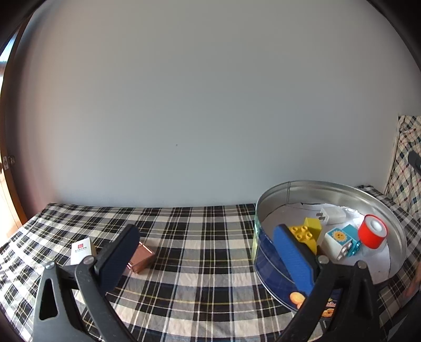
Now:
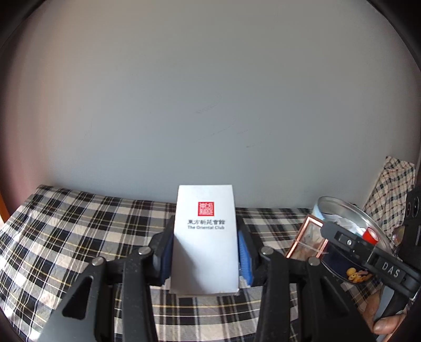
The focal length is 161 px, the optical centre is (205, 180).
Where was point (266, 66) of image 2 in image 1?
[171, 63]
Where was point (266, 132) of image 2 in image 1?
[189, 125]
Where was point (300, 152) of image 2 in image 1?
[244, 134]
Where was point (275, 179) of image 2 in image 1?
[219, 171]
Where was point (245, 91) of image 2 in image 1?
[157, 96]
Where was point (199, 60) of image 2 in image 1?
[117, 88]
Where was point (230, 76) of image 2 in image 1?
[141, 89]
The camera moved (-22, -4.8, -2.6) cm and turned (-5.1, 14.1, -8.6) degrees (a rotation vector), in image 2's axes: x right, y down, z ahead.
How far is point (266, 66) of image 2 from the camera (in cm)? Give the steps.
Match in image 1: (171, 63)
Lens distortion: too large to triangulate
Depth by eye ~ 25.3 cm
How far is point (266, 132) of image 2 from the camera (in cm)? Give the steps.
Match in image 1: (189, 125)
Lens distortion: too large to triangulate
Depth by eye ~ 31.8 cm
